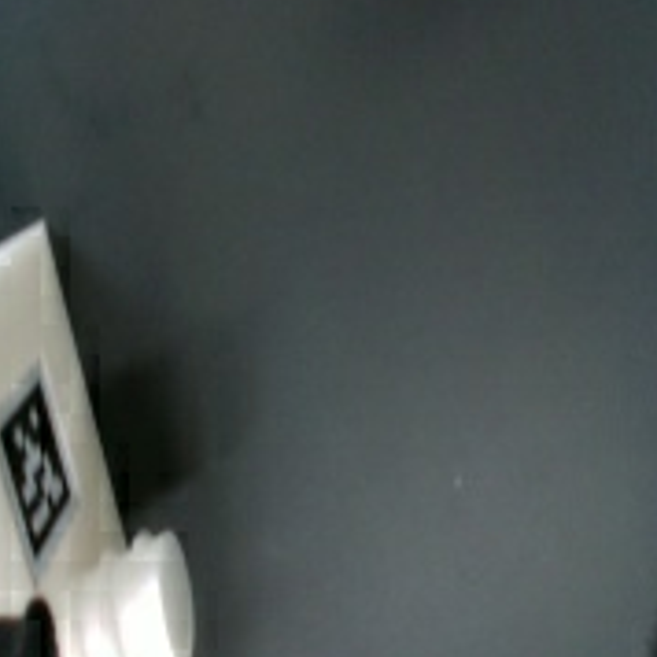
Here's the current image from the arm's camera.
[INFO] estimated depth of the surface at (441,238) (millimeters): 164
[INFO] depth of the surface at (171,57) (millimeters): 157
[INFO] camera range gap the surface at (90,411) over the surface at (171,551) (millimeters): 23
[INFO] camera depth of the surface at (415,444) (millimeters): 174
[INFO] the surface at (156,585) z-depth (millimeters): 142
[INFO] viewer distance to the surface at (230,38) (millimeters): 156
